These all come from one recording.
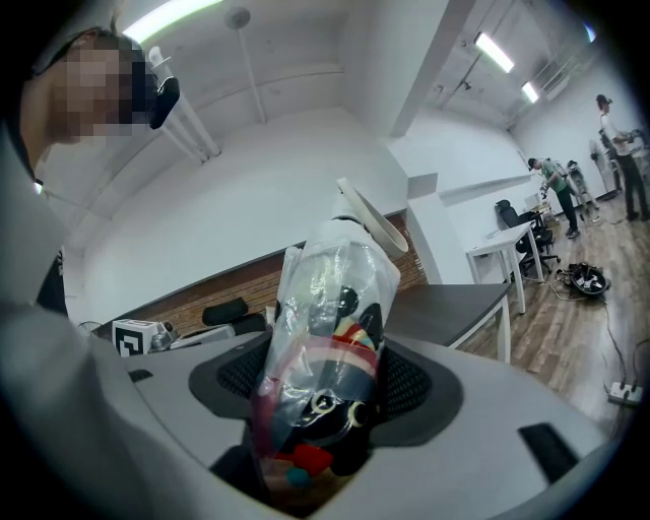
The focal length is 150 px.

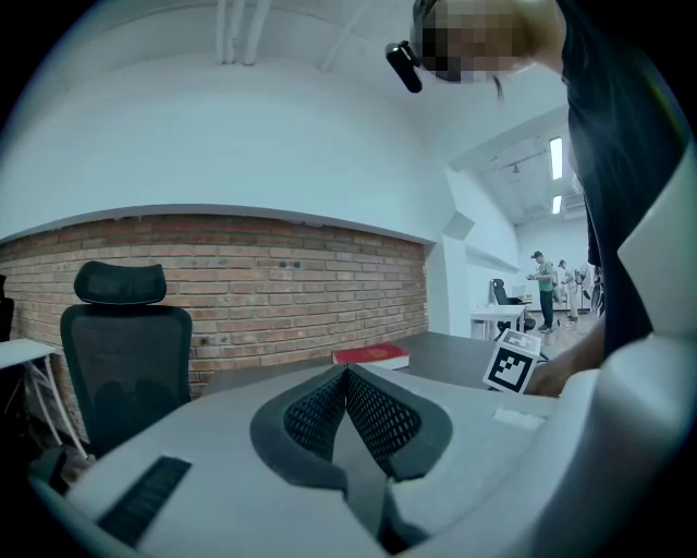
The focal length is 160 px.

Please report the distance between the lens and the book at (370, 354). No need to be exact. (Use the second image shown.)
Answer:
Its depth is about 2ft.
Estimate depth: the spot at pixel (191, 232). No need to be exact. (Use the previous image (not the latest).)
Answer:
4ft, roughly.
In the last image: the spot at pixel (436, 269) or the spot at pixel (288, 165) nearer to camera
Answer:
The spot at pixel (288, 165), I think.
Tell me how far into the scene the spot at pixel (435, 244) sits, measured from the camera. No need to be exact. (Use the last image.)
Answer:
Around 4ft.
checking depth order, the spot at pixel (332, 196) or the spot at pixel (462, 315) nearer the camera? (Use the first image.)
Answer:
The spot at pixel (462, 315) sits closer.
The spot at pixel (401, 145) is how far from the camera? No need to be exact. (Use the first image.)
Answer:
Maybe 4ft.
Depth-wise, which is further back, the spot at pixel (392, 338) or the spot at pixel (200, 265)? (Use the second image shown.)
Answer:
The spot at pixel (392, 338) is deeper.
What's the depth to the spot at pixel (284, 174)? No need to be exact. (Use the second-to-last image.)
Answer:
4ft or so.
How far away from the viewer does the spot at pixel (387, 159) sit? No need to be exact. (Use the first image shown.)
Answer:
About 4ft.
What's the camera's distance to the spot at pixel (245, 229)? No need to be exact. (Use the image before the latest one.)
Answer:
4ft.
